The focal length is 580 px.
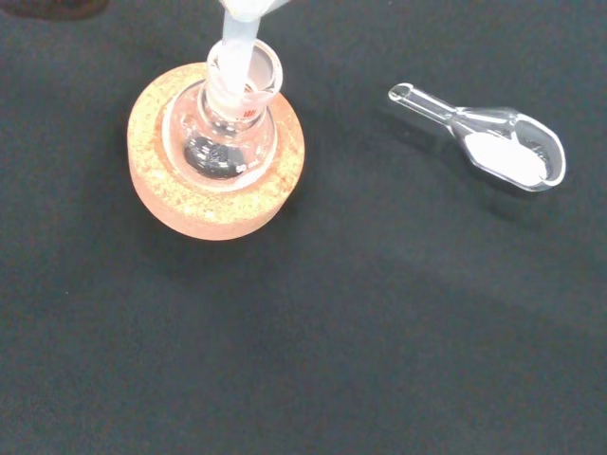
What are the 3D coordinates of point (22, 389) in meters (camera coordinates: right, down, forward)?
(-0.115, 0.065, 0.236)

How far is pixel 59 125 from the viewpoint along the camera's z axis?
272 mm

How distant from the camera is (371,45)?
0.334 metres

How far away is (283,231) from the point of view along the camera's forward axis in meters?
0.287

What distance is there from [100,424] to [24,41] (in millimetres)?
181

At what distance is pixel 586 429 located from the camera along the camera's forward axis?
300 millimetres

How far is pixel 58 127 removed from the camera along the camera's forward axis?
271 millimetres

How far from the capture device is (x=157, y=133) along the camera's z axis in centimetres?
25.2

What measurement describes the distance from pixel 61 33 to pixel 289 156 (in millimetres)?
129

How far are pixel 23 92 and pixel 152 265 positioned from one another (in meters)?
0.101

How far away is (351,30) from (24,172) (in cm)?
19.0

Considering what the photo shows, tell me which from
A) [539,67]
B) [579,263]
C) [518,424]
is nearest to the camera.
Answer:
[518,424]

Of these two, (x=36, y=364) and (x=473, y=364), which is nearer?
(x=36, y=364)

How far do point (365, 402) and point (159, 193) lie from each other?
135 mm

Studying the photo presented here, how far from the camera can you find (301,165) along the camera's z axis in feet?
0.881

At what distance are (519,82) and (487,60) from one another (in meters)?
0.024

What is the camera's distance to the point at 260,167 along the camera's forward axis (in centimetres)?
25.8

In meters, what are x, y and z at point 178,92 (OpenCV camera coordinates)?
(-0.056, -0.060, 0.256)

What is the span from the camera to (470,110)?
1.044 feet

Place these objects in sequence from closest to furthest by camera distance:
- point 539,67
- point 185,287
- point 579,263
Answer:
1. point 185,287
2. point 579,263
3. point 539,67

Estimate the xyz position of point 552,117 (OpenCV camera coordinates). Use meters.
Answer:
(0.150, -0.068, 0.356)

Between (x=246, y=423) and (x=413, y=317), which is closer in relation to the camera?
(x=246, y=423)

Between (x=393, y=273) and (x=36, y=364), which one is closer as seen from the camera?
(x=36, y=364)
